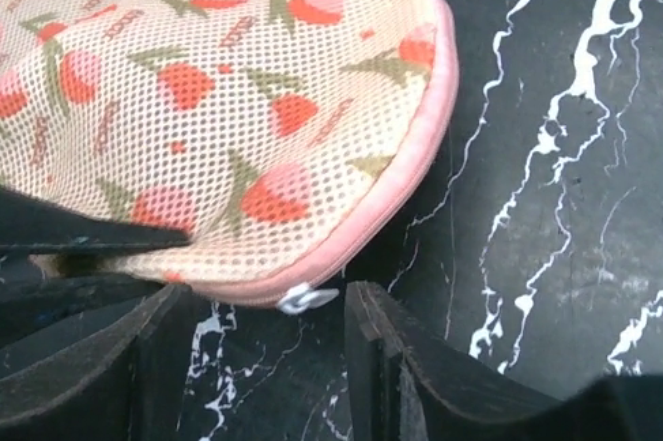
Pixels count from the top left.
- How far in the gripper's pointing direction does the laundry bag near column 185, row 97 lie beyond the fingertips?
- About 9.0 centimeters.
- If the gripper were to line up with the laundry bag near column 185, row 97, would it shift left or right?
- Left.
